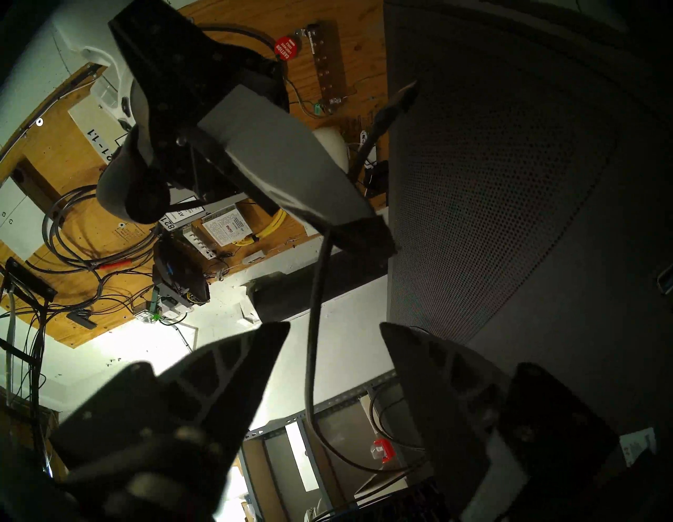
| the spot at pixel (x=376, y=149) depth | 4.1 feet |
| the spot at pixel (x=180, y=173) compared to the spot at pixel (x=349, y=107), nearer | The spot at pixel (x=180, y=173) |
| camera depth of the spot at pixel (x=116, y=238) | 3.4 feet |
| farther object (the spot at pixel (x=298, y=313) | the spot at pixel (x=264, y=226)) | The spot at pixel (x=298, y=313) |
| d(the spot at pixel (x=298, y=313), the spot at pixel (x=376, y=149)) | 3.7 feet |
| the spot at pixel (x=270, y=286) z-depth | 5.6 feet |
